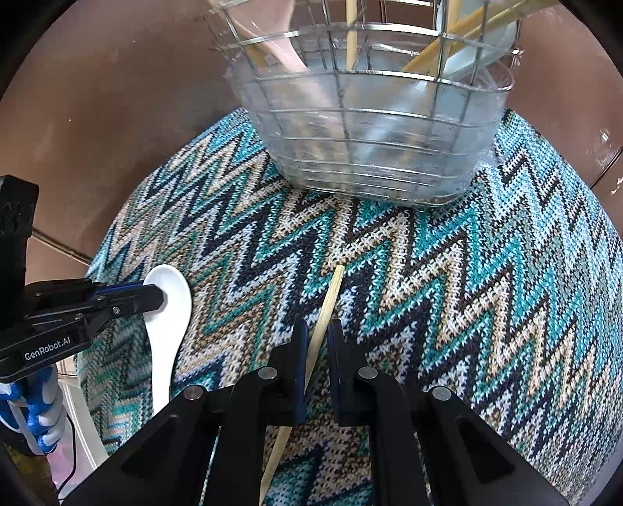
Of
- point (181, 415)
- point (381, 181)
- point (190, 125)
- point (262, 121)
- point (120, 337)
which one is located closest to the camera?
point (181, 415)

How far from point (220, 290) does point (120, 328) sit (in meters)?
0.121

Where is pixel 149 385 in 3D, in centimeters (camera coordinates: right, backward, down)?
(-13.2, -13.7, 9.4)

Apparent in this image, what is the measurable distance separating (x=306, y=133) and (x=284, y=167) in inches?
1.80

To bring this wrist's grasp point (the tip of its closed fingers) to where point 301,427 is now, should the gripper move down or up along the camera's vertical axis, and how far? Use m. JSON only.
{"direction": "down", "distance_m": 0.056}

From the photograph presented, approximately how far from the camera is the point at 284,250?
0.153 m

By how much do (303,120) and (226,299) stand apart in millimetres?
116

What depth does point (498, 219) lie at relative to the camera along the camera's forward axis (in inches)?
5.19

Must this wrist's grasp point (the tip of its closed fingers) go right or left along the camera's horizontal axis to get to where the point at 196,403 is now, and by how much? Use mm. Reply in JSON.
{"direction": "left", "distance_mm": 40}

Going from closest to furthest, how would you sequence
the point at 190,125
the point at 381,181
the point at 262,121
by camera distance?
the point at 262,121, the point at 381,181, the point at 190,125

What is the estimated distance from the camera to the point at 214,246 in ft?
0.538

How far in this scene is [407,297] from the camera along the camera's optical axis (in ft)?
0.422

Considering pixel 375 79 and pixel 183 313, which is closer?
pixel 375 79

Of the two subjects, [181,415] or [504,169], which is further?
[504,169]

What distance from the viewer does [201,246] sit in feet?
0.546

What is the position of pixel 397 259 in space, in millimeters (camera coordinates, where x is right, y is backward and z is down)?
(48, -137, -3)

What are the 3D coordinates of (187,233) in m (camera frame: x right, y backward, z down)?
(-0.105, -0.174, -0.026)

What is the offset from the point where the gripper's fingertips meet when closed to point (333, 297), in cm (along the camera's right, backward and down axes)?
(0.8, -0.5, -1.9)

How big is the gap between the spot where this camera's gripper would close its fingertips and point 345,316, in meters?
0.017

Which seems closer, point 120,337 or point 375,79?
point 375,79

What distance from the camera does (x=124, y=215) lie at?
0.641 feet

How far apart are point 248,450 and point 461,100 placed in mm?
133

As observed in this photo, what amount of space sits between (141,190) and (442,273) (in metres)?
0.289

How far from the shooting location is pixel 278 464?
0.107 meters

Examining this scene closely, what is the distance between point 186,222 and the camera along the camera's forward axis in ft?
0.585

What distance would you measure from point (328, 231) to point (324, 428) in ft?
0.392

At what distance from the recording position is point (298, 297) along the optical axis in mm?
140
